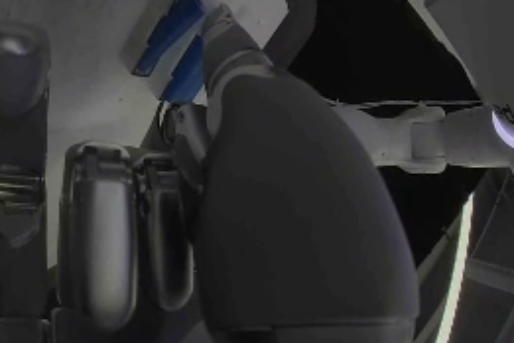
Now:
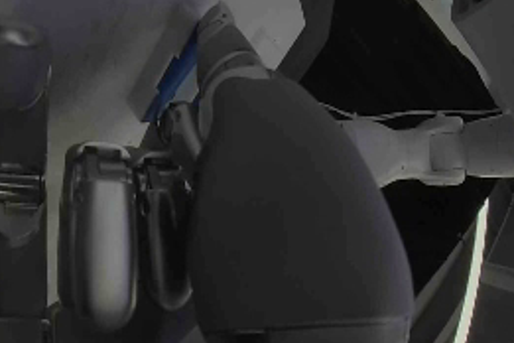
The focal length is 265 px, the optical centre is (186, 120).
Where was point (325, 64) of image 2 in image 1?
[312, 54]
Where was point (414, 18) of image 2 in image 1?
[401, 14]
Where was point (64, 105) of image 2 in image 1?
[64, 61]
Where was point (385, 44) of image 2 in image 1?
[371, 38]
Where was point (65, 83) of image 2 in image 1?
[67, 41]
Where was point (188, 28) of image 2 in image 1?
[175, 1]
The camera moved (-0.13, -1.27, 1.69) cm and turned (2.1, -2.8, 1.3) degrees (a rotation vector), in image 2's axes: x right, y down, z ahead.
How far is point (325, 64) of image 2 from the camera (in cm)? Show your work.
In image 1: (312, 54)
Lens distortion: too large to triangulate
Depth ~ 108.7 cm
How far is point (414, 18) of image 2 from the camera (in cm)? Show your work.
In image 1: (401, 14)
Lens distortion: too large to triangulate
Depth ~ 96.4 cm
